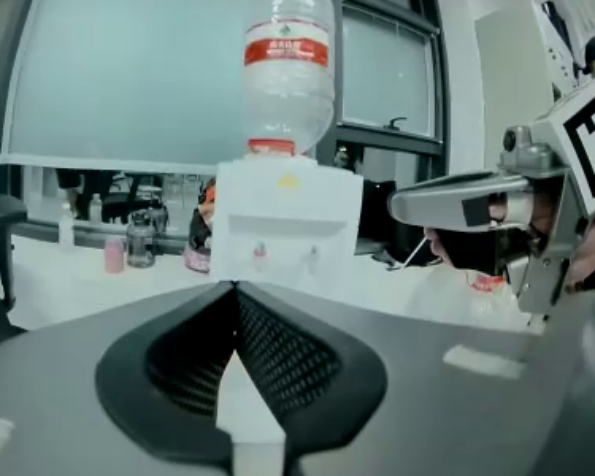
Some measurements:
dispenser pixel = (286, 219)
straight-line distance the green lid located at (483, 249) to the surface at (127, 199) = Not in this picture
